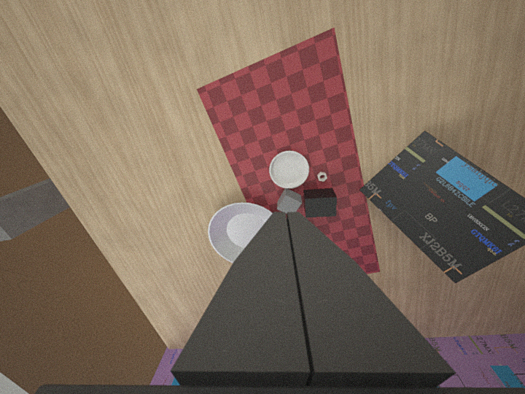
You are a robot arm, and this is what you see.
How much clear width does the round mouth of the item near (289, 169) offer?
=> approx. 2.9 inches
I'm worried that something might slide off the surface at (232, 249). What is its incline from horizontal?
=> approx. 28 deg
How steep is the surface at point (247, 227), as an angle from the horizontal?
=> approx. 0 deg
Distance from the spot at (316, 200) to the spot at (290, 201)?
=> approx. 2.0 inches
